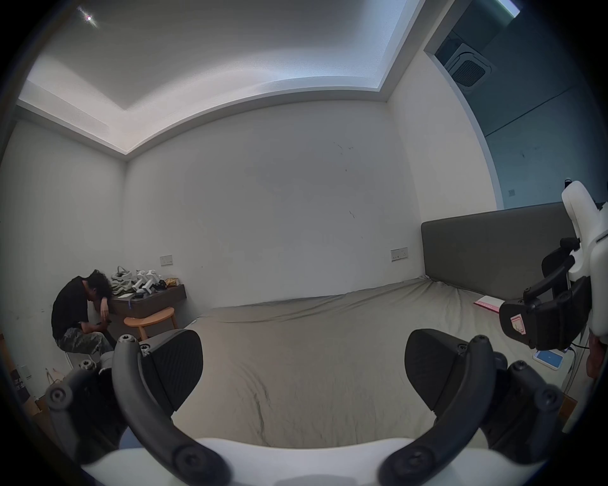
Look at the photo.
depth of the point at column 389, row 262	1.45m
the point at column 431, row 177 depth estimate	1.19m
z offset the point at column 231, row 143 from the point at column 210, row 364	0.81m
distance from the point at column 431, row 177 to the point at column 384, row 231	0.63m
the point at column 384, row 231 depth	1.45m
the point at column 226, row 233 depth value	1.45m
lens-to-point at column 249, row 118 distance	1.44m
